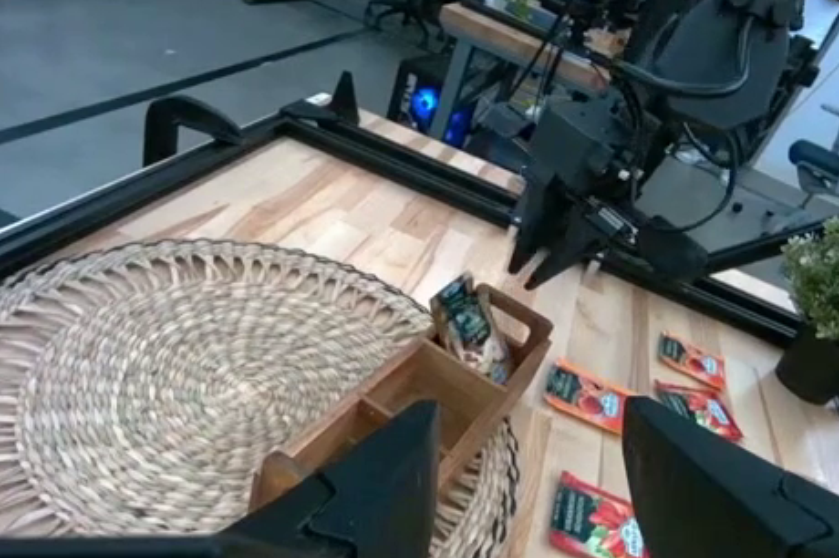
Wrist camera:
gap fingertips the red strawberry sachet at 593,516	333 mm
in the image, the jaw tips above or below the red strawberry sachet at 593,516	above
